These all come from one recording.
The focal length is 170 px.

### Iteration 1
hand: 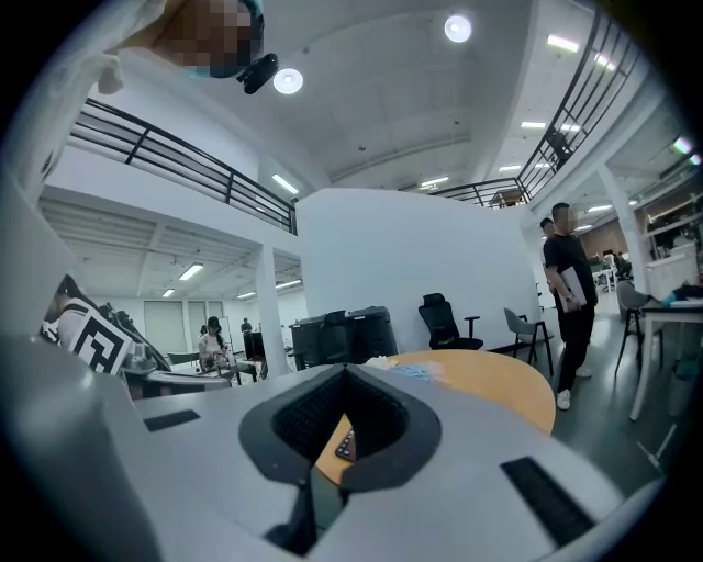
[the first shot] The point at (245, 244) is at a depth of 2.3 metres.
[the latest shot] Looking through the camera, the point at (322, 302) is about 2.9 metres away.

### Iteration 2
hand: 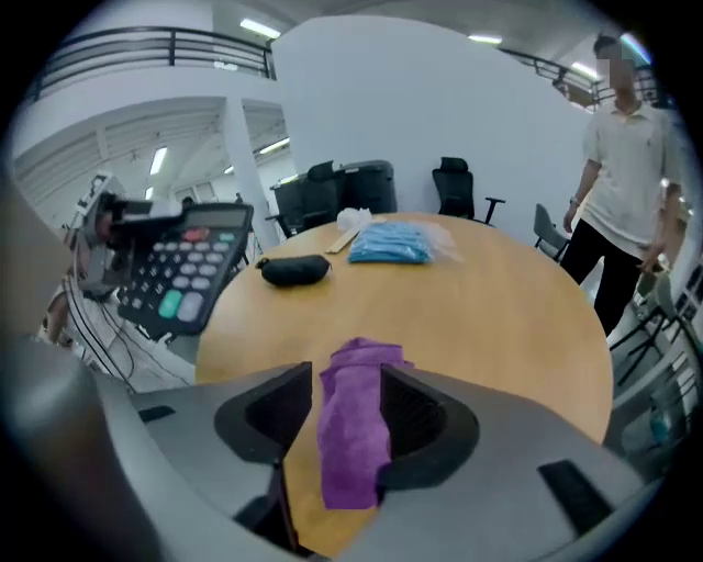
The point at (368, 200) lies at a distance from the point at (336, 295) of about 1.4 metres.
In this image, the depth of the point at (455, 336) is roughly 0.2 metres.
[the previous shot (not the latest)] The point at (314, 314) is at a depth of 2.9 metres.

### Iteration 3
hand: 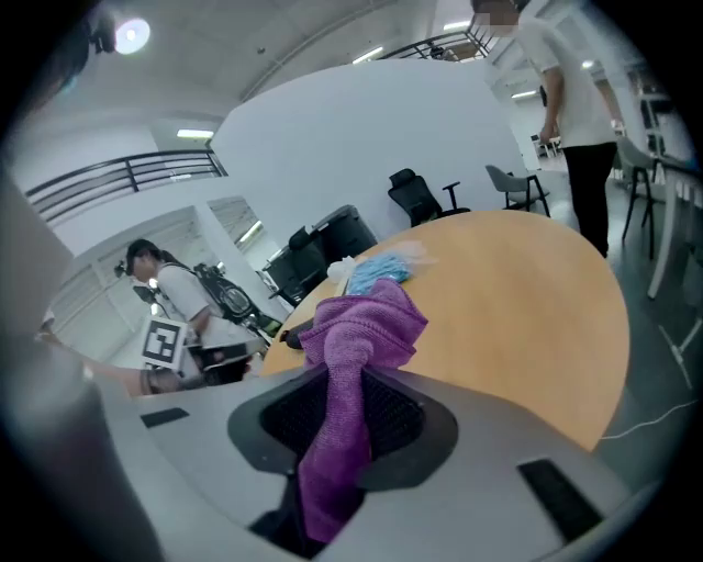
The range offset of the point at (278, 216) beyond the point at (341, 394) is 2.3 metres.
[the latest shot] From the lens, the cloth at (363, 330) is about 0.1 metres away.
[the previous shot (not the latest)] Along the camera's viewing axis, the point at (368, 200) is 1.4 metres out.
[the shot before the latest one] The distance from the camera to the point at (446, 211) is 1.5 metres.
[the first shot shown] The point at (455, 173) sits 5.5 metres from the camera.
